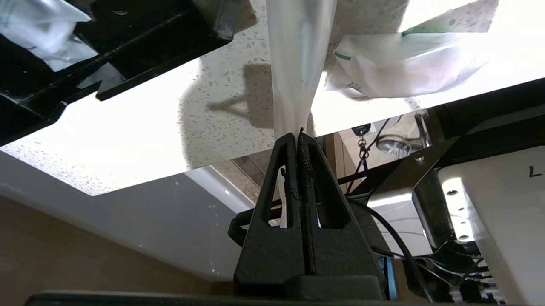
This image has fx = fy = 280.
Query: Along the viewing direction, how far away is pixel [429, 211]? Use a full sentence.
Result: Looking through the camera, pixel [429, 211] is about 0.325m away.
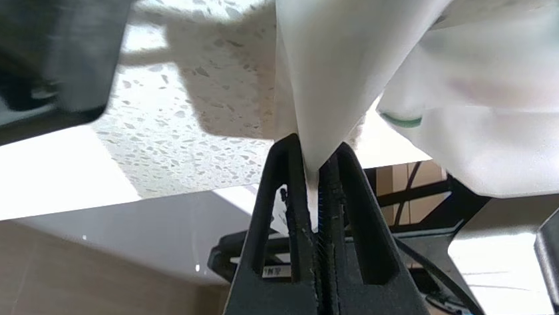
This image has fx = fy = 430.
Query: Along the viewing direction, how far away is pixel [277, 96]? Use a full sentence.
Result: Looking through the camera, pixel [277, 96] is about 0.139m away.
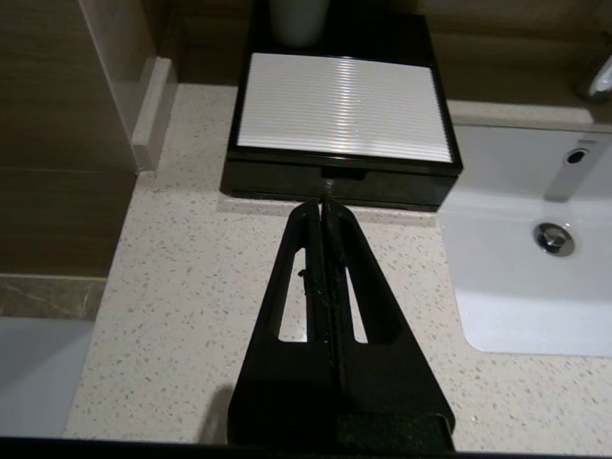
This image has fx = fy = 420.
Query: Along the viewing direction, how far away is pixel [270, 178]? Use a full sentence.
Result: Looking through the camera, pixel [270, 178] is about 0.394m away.
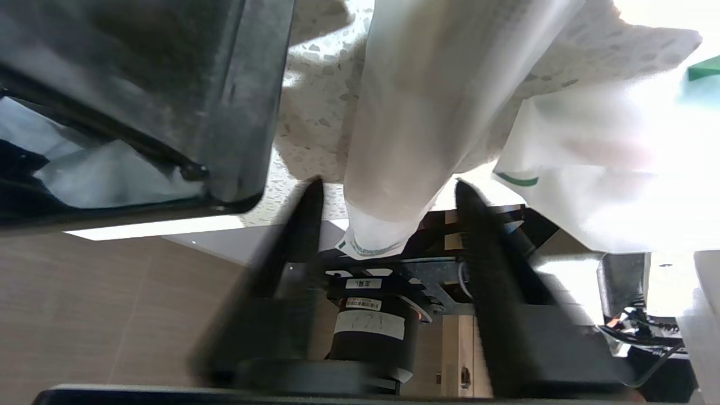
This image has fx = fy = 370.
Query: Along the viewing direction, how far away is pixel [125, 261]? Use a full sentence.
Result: Looking through the camera, pixel [125, 261] is about 1.360m away.
